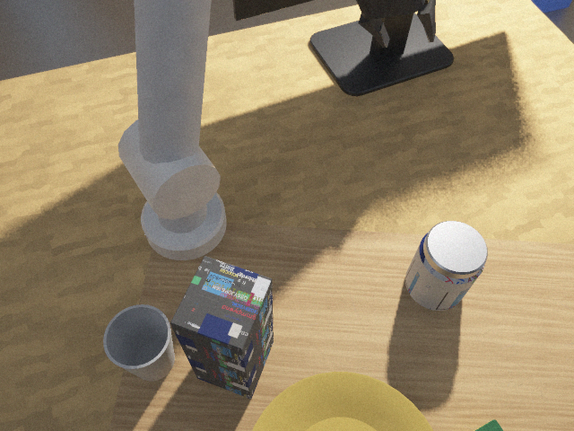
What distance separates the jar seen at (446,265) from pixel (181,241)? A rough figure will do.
roughly 33 cm
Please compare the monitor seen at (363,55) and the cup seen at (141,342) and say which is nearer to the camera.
It's the cup.
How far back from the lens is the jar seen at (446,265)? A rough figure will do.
It's about 56 cm away.
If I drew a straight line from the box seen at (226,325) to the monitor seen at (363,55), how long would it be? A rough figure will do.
Just about 61 cm.
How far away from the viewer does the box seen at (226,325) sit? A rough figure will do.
Around 44 cm.
